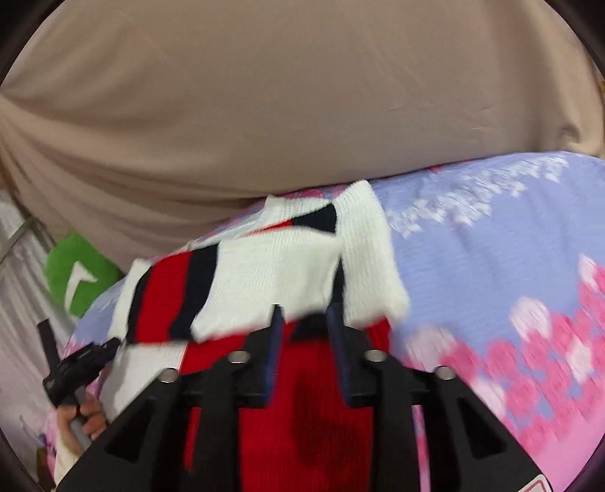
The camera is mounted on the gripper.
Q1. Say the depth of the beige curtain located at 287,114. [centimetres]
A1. Estimated at 24 centimetres.

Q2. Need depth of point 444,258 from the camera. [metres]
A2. Looks like 0.21 metres.

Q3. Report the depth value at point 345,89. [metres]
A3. 0.21 metres, roughly.

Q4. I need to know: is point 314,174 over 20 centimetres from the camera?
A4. Yes

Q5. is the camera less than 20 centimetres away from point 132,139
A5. No

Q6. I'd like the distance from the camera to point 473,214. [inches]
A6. 9 inches or so.

